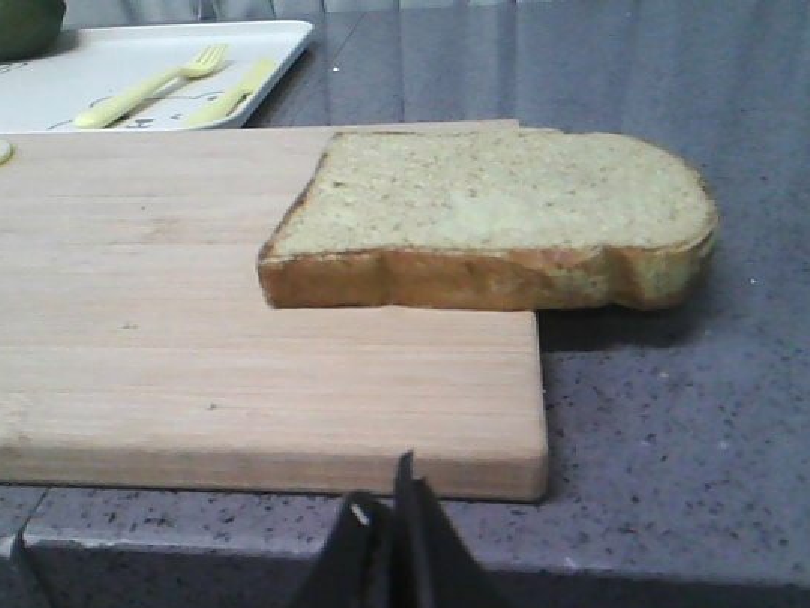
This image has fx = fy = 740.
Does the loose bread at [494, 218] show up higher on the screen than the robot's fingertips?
yes

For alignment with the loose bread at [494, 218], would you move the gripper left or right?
right

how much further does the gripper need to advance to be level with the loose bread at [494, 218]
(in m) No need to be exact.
0.14m

